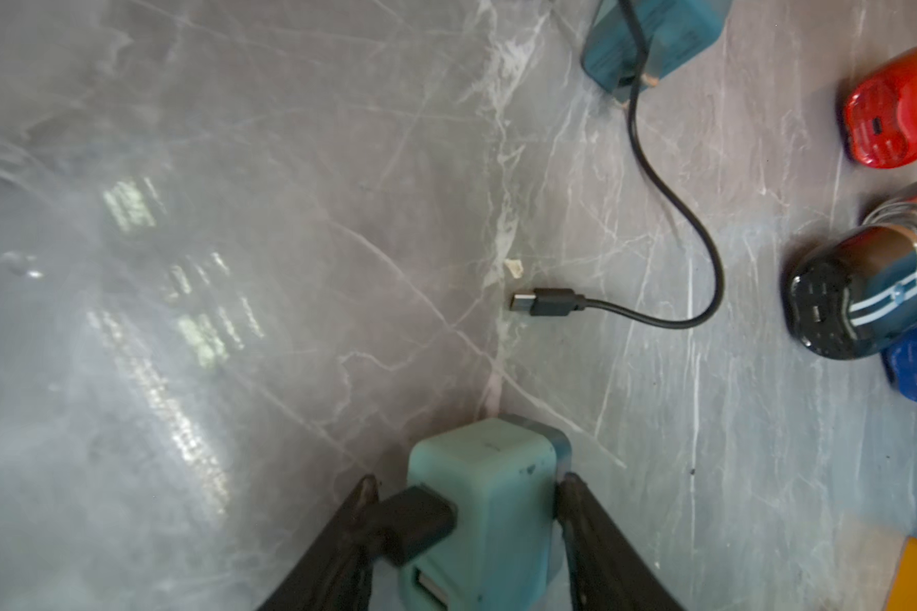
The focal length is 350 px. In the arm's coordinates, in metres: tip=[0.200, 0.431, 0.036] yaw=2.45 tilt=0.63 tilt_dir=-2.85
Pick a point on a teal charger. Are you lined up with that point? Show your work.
Teal charger: pixel (497, 464)
Going straight down, the gripper lands at: (472, 492)
Gap right in the image ≈ -0.001 m
Gap up in the image ≈ 0.014 m
Image right, in the arm's axes = (cos(yaw), sin(yaw)) = (cos(2.45), sin(2.45)) = (-0.770, 0.638)
Image up, in the arm's axes = (-sin(yaw), cos(yaw)) = (-0.638, -0.770)
Move = gap right × image right + gap up × image up = -0.001 × (-0.770, 0.638) + 0.014 × (-0.638, -0.770) = (-0.008, -0.011) m
New position = tip + move = (0.200, 0.431) + (-0.008, -0.011) = (0.192, 0.420) m
Length of the move = √((-0.008)² + (-0.011)²) = 0.014 m
Lined up (within 0.02 m)? 0.014 < 0.02, so yes
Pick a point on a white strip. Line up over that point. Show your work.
White strip: pixel (870, 301)
Going straight down, the gripper lands at: (472, 492)
Gap right in the image ≈ 0.192 m
Gap up in the image ≈ 0.053 m
Image right, in the arm's axes = (cos(yaw), sin(yaw)) = (cos(2.45), sin(2.45)) = (-0.770, 0.638)
Image up, in the arm's axes = (-sin(yaw), cos(yaw)) = (-0.638, -0.770)
Move = gap right × image right + gap up × image up = 0.192 × (-0.770, 0.638) + 0.053 × (-0.638, -0.770) = (-0.182, 0.082) m
New position = tip + move = (0.200, 0.431) + (-0.182, 0.082) = (0.018, 0.513) m
Length of the move = √((-0.182)² + 0.082²) = 0.200 m
Lined up before the move (within 0.02 m)? 0.200 ≥ 0.02, so no
